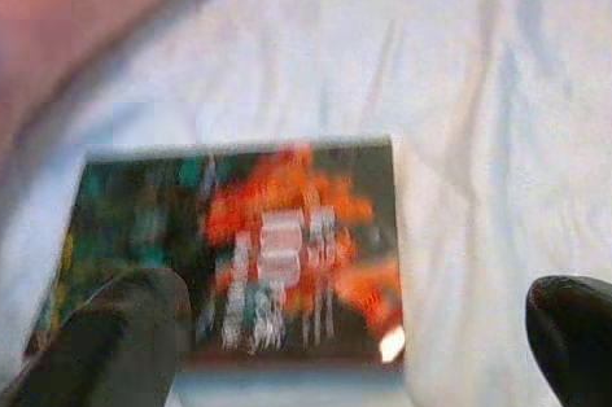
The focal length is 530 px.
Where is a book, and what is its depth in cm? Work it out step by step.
Pixel: (278, 235)
Opposite edges: (62, 252), (397, 252)
Size in the image = 397 - 62 = 335 px
Physical size: about 19.0 cm
Distance from the camera = focal length * physical size / size in the image = 530 * 19.0 / 335 = 30.1 cm
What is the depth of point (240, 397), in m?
0.286
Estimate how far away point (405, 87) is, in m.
0.354
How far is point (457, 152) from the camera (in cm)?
31.8
